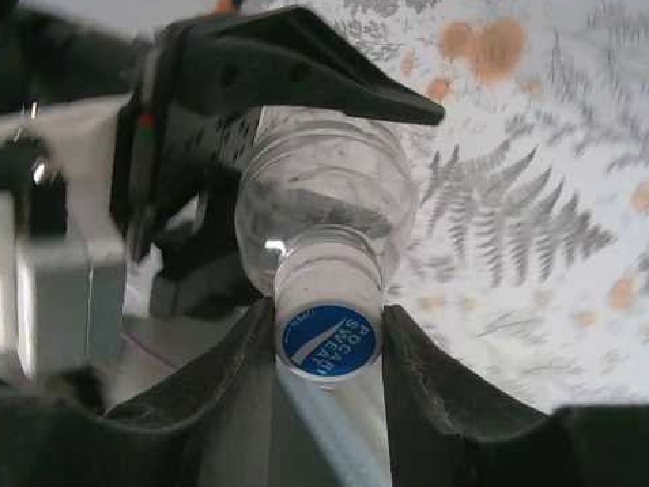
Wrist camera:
Is distance camera to the surface at <67, 283> smaller than 8.9 cm? (Y/N)
N
Which has the larger depth value, the surface at <55, 63> or the surface at <350, 452>?
the surface at <55, 63>
How far back from the surface at <53, 331> is the surface at <212, 102> along the optical axis?
about 2.4 cm
Distance of the surface at <402, 297> from camera < 30 cm? (Y/N)
N
what is distance of the surface at <415, 65> to the camera
about 45.1 cm
